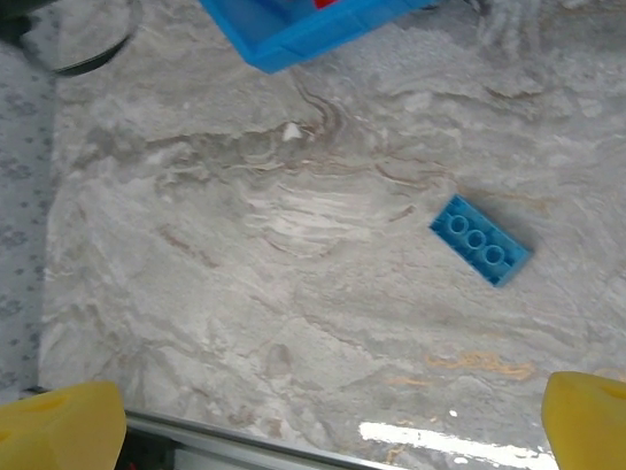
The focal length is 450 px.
Q1. What's the range from the camera to pixel (321, 241)?
A: 4 cm
B: 9 cm
C: 19 cm
D: 41 cm
A1. D

Q2. What's the range from the camera to pixel (396, 61)?
A: 38 cm
B: 21 cm
A2. A

Q3. What's the range from the camera to pixel (308, 139)?
A: 217 cm
B: 73 cm
C: 43 cm
D: 126 cm
A3. C

Q4. What's the range from the camera to pixel (450, 310)?
A: 22 cm
B: 33 cm
A4. B

